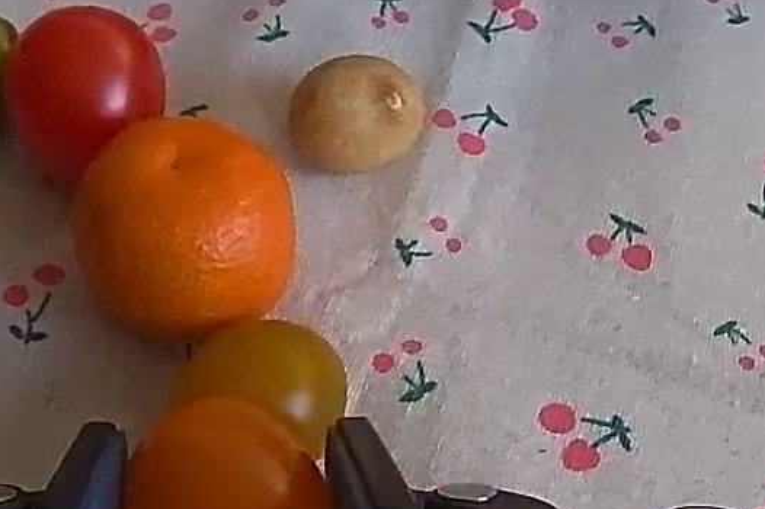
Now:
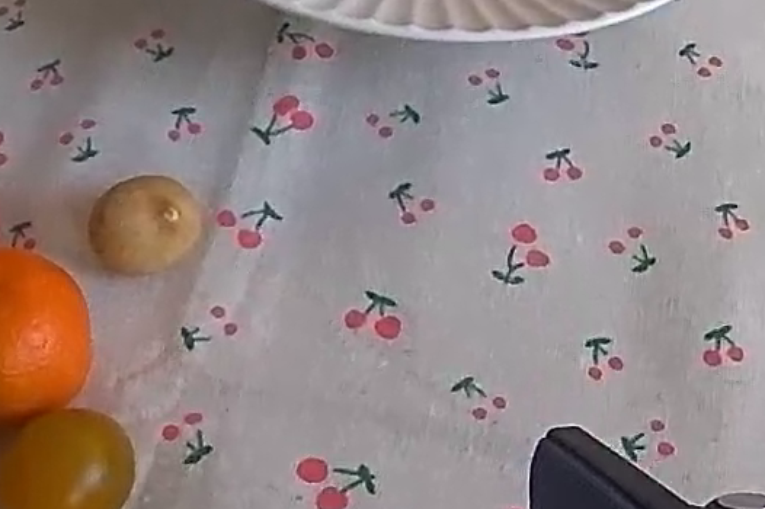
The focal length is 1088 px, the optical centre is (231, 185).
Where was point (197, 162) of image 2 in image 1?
[407, 53]
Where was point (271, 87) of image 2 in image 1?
out of view
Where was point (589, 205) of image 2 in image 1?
out of view
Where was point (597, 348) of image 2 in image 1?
out of view
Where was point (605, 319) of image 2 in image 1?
out of view
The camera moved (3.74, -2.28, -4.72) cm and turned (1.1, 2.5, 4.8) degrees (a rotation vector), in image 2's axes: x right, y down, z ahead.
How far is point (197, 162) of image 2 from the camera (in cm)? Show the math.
In image 1: (407, 53)
Lens distortion: small
Corrected for the turn = (407, 53) rotated by (-1.1, -2.5, -4.8) degrees = (348, 63)
Shift in x = 348 - 197 = 151 px
Pixels from centre = 348 - 231 = 117 px
Depth = (focal length × move right - pixels from centre × move ahead) / shift = (1088 × 3.74 - 117 × (-4.72)) / 151 = (4069.12 - (-552.24)) / 151 = 4621.36 / 151 = 30.6 cm
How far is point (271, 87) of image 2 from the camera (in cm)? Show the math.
In image 1: out of view, so can't triangulate
Depth ≈ 31.9 cm
